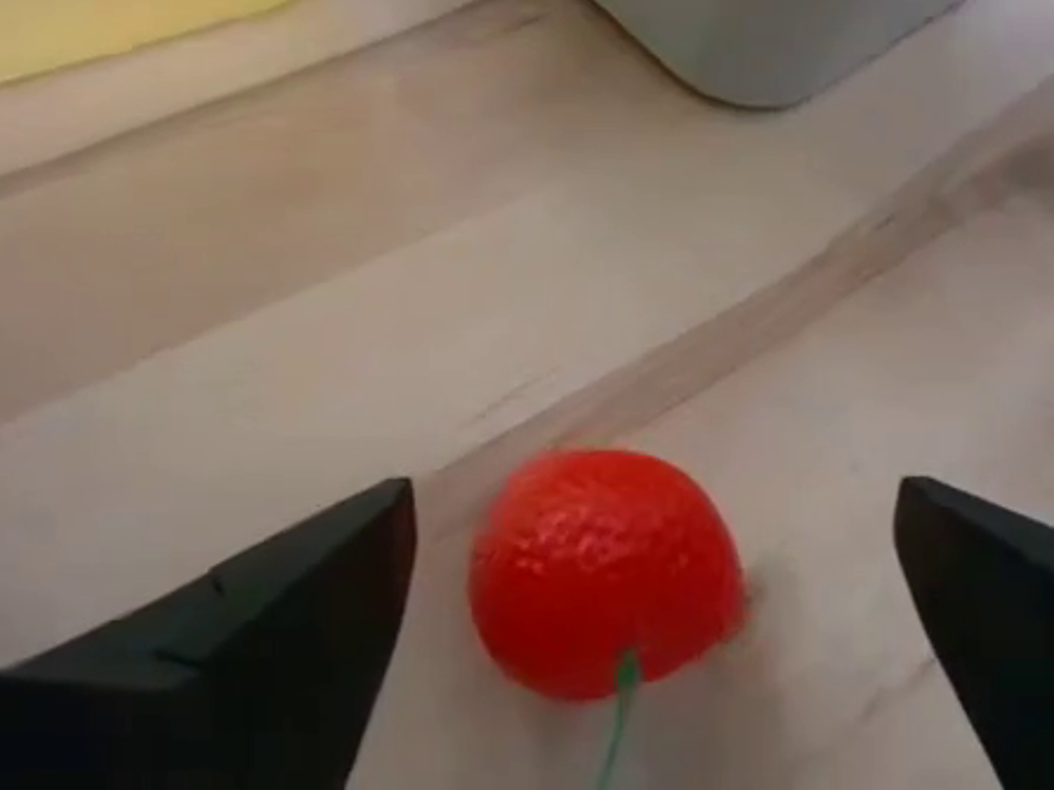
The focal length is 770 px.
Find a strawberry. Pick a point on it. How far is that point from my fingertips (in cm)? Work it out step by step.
Where the fingertips would meet: pixel (662, 506), depth: about 11.0 cm
Strawberry: pixel (604, 571), depth: about 10.5 cm
Ahead = object depth - fingertip depth = 10.5 - 11.0 = -0.5 cm
Right of the fingertips: about -0.8 cm
Down from the fingertips: about 0.8 cm
Straight-line distance = sqrt(ahead^2 + right^2 + down^2) = sqrt((-0.5)^2 + (-0.8)^2 + 0.8^2) = 1.2 cm
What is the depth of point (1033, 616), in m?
0.079
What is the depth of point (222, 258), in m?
0.144
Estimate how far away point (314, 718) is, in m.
0.076
